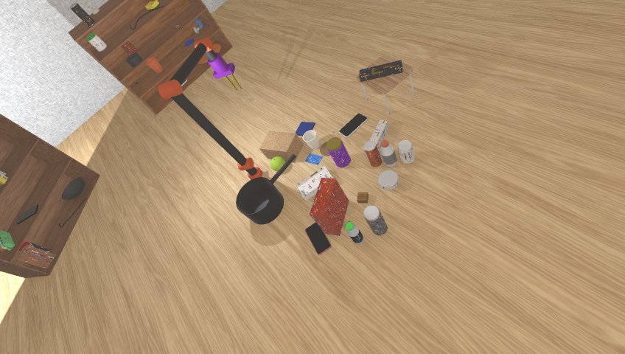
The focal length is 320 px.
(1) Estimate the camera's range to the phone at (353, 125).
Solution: 1.64 meters
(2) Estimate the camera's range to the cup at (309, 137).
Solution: 1.67 meters
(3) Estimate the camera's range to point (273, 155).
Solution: 1.69 meters
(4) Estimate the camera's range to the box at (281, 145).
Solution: 1.64 meters
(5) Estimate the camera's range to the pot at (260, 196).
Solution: 1.63 meters
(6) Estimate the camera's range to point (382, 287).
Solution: 1.16 meters
